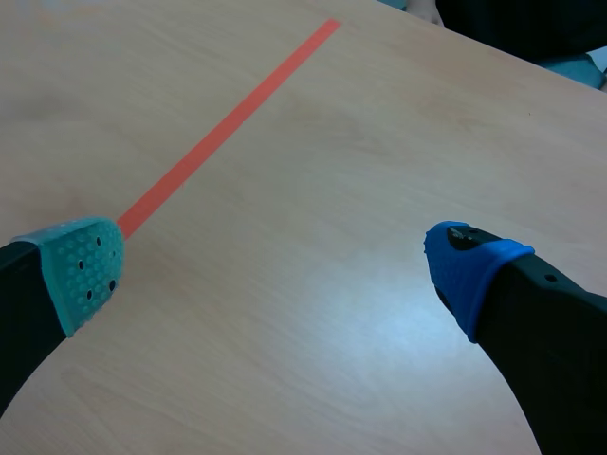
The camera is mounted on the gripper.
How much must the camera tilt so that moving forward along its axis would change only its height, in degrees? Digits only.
31
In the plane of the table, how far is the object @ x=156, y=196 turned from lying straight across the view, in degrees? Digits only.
60
